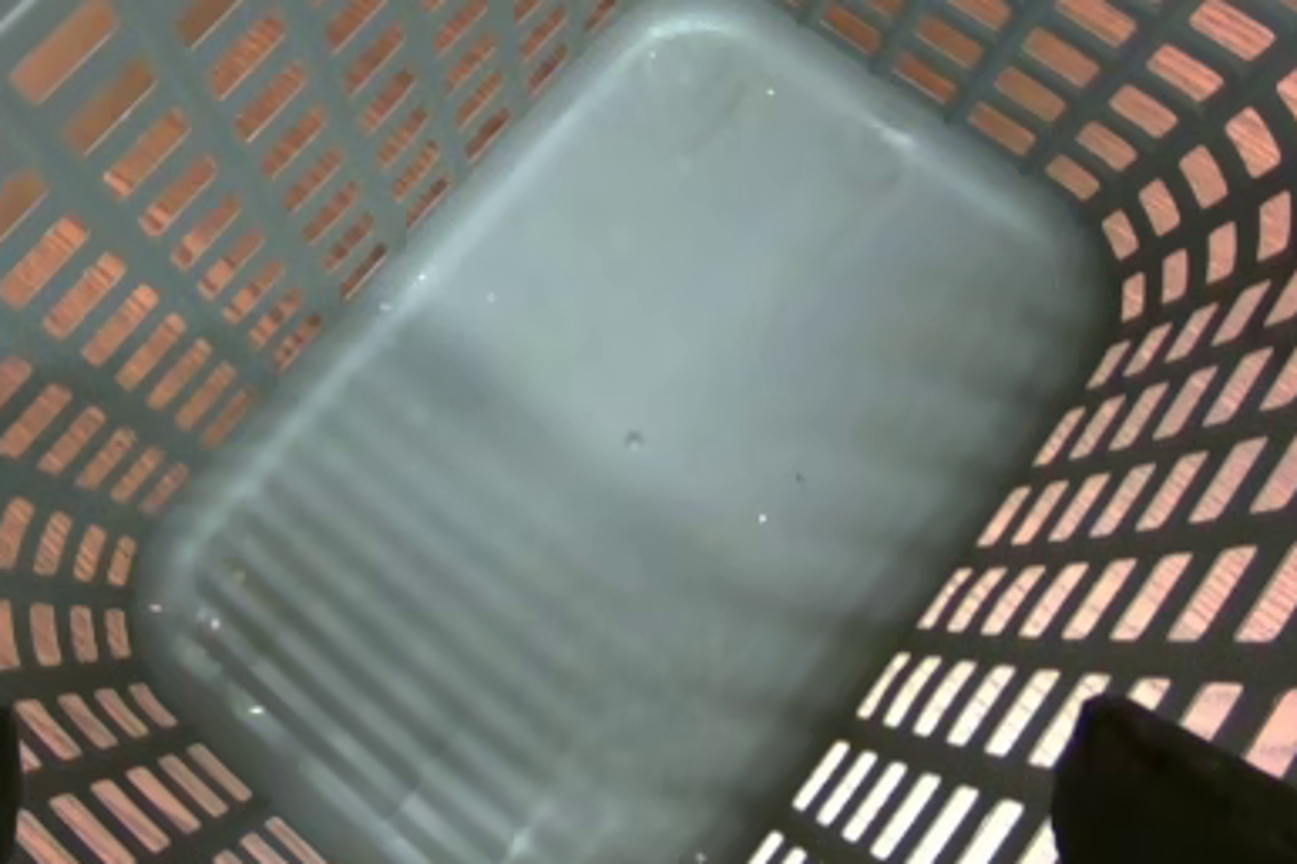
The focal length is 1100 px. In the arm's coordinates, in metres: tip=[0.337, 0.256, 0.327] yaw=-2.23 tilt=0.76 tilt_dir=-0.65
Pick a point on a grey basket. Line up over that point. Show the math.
Grey basket: pixel (777, 203)
Spot straight below the gripper: (521, 716)
Error right in the picture: about 0.089 m
Error up in the picture: about 0.171 m
Picture right, in the arm's axes = (cos(yaw), sin(yaw)) = (cos(-2.23), sin(-2.23)) = (-0.612, -0.790)
Picture up, in the arm's axes = (-sin(yaw), cos(yaw)) = (0.790, -0.612)
Move = error right * picture right + error up * picture up = 0.089 * (-0.612, -0.790) + 0.171 * (0.790, -0.612) = (0.081, -0.175) m
New position = tip + move = (0.337, 0.256) + (0.081, -0.175) = (0.418, 0.081) m
Length of the move = sqrt(0.081^2 + (-0.175)^2) = 0.193 m
Lined up before moving (within 0.02 m)? 0.193 >= 0.02, so no
